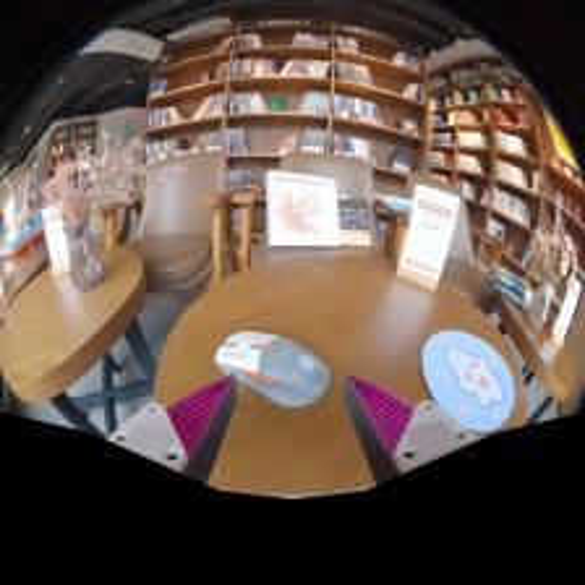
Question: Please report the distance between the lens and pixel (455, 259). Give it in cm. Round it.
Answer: It's about 97 cm away.

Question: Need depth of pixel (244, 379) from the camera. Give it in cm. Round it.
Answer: That's 23 cm.

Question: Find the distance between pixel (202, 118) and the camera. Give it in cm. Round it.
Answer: I'd estimate 138 cm.

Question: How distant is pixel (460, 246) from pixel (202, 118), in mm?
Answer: They're about 2110 mm apart.

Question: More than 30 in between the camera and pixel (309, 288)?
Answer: No

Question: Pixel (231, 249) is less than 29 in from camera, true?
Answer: No

